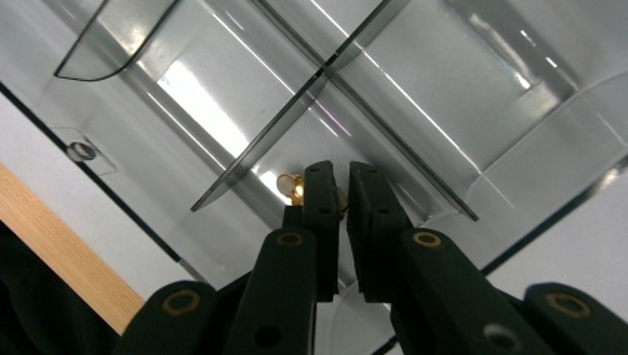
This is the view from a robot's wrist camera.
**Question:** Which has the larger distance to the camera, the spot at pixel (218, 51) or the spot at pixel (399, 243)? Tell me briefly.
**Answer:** the spot at pixel (218, 51)

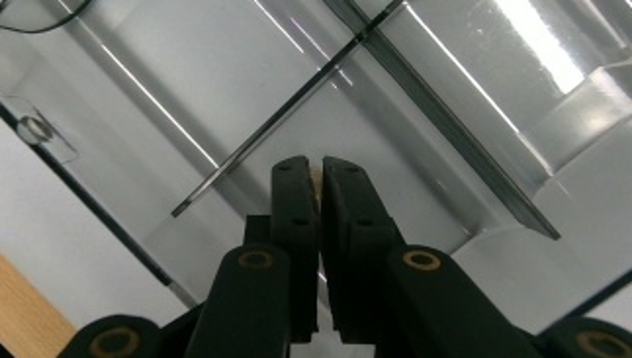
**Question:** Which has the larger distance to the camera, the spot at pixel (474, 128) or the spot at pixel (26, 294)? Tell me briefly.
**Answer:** the spot at pixel (26, 294)

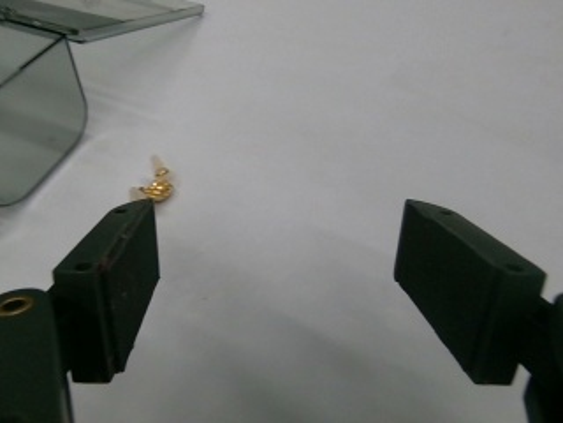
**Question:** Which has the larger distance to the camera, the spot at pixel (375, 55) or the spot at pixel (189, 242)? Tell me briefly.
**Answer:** the spot at pixel (375, 55)

